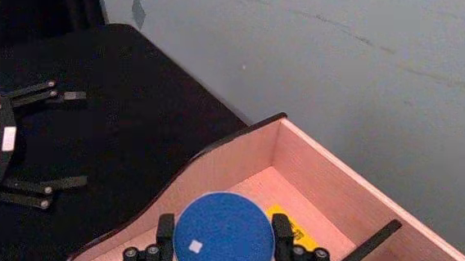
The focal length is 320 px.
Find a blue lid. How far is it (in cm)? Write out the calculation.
Location: (223, 238)
Edge pixels: (173, 241), (273, 241)
Apparent span = 273 - 173 = 100 px
True span: about 4.7 cm
Depth = focal length * true span / apparent span = 320 * 4.7 / 100 = 15.0 cm
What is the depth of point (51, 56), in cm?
61.5
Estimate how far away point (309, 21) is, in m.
0.313
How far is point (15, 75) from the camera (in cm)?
56.6
